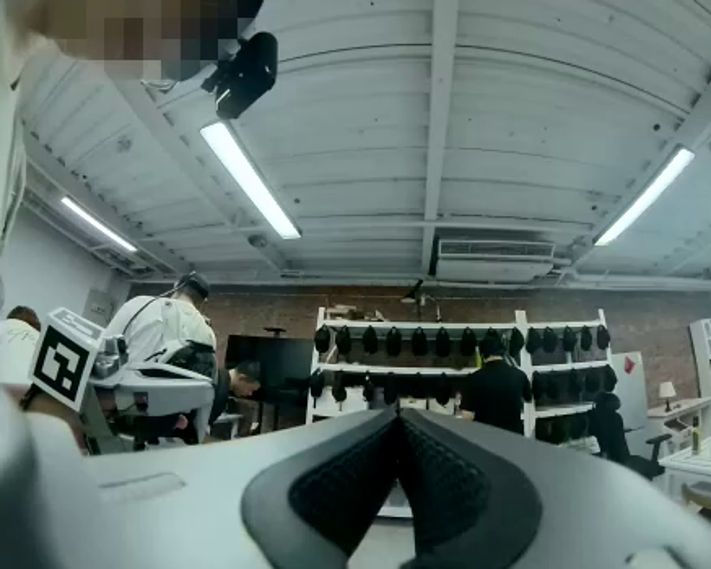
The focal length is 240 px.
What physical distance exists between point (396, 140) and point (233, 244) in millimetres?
2660

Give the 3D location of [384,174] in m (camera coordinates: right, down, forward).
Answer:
(0.216, -0.888, 1.888)

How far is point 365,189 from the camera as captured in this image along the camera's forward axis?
2.08 m

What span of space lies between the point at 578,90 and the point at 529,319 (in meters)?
2.44

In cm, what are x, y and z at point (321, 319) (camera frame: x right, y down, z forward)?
(-33.8, 34.0, 241.2)

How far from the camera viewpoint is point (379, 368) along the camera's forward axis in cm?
211.1

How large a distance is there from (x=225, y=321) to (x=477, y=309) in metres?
3.49

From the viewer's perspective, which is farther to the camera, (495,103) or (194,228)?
(194,228)

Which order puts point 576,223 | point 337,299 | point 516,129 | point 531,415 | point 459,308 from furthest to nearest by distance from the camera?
point 337,299
point 459,308
point 576,223
point 531,415
point 516,129

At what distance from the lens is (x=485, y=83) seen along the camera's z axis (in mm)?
1072

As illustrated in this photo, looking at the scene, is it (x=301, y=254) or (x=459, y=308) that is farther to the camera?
(x=301, y=254)

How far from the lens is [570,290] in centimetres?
248.0

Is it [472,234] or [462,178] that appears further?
[472,234]

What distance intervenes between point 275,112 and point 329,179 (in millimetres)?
688

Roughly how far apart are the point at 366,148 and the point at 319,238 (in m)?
1.41

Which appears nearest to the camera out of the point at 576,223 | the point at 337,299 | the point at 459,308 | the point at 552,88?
the point at 552,88

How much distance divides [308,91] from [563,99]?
5.174ft

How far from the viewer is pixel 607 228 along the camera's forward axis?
4.508ft

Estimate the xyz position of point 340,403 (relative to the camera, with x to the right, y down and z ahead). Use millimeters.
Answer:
(-152, 1054, 2064)

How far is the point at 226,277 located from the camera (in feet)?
12.05

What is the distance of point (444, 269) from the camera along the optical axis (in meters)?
2.59

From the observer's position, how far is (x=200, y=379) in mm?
241

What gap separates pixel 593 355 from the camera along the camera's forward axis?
5.929 feet
